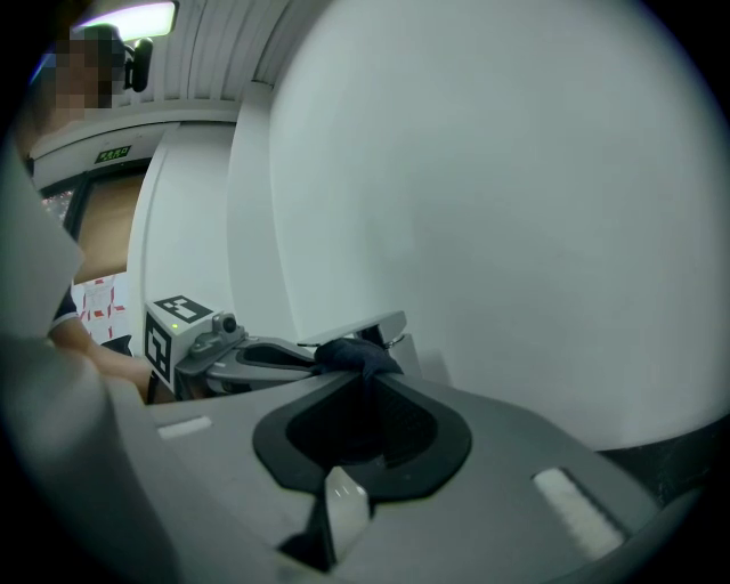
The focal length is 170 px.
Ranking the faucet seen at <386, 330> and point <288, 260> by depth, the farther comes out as point <288, 260>.
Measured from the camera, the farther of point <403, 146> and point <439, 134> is point <403, 146>.
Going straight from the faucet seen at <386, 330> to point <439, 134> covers 220 millimetres.
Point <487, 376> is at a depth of 148 millimetres.
